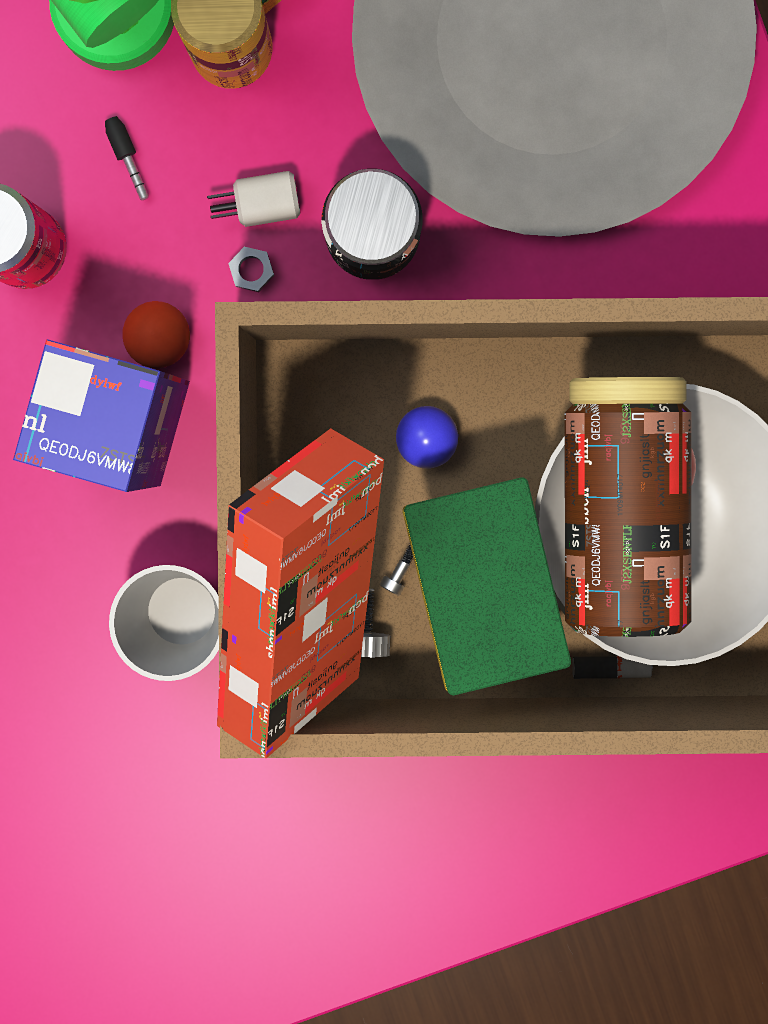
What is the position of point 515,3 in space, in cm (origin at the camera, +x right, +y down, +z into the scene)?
(8.4, -32.7, 137.5)

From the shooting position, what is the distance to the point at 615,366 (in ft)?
4.539

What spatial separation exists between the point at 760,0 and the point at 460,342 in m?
0.971

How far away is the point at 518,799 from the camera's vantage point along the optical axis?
1395 mm

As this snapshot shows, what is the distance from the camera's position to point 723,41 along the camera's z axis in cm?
136.4

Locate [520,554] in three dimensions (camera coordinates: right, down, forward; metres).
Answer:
(0.080, 0.025, 1.251)

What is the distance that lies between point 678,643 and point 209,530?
31.1 centimetres

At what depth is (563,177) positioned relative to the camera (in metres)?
1.374

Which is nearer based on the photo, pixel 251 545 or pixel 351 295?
pixel 251 545

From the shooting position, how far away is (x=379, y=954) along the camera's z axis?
1.398 meters

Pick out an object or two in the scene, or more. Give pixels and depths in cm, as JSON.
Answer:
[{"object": "jar", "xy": [372, 223], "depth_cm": 128.1}, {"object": "plug", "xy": [125, 152], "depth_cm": 136.9}]

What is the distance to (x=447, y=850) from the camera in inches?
54.96

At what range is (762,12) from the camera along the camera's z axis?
2194mm

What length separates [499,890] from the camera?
1.397 meters

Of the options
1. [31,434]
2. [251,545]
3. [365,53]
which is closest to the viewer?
[251,545]

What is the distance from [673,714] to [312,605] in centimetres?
26.3

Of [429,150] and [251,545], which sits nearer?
[251,545]

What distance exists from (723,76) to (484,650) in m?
0.408
